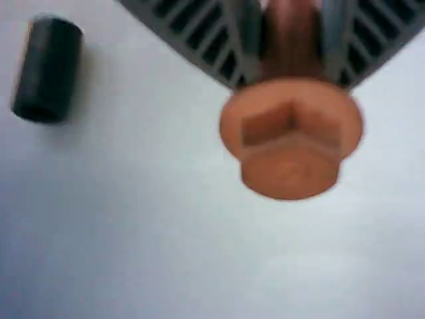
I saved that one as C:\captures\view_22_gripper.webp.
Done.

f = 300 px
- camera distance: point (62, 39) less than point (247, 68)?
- No
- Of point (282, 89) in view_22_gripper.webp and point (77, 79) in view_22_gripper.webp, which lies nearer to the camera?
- Point (282, 89) in view_22_gripper.webp
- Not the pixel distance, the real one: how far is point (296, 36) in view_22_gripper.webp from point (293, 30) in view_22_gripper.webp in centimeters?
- 0.3 cm
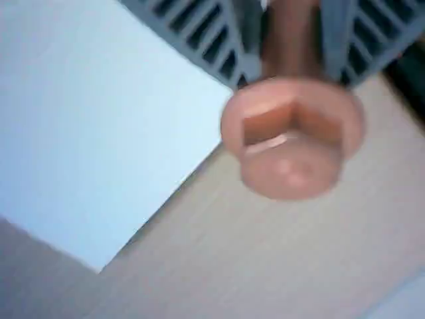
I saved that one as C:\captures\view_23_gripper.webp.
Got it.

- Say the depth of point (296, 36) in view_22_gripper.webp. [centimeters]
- 7.5 cm
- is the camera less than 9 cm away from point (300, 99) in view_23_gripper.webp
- Yes
